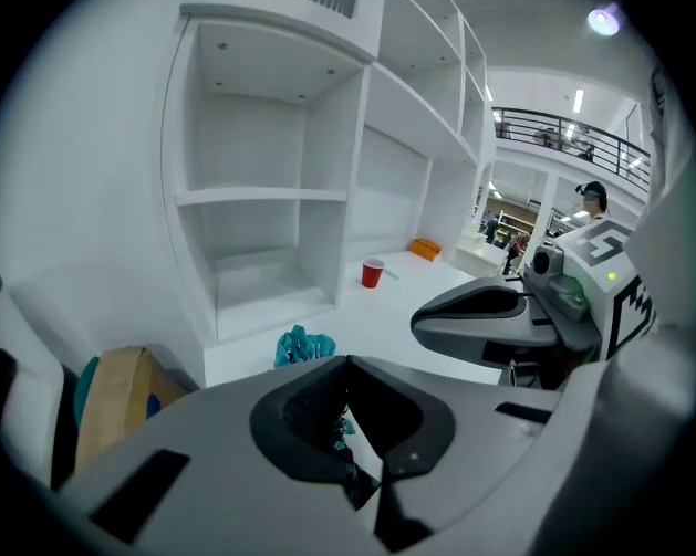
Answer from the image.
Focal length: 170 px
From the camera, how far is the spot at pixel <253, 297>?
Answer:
37.8 centimetres
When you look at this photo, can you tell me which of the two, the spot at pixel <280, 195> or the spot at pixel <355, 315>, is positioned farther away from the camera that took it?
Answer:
the spot at pixel <355, 315>
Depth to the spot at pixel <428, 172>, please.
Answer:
75.5 centimetres
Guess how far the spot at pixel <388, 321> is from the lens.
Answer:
39.4 centimetres
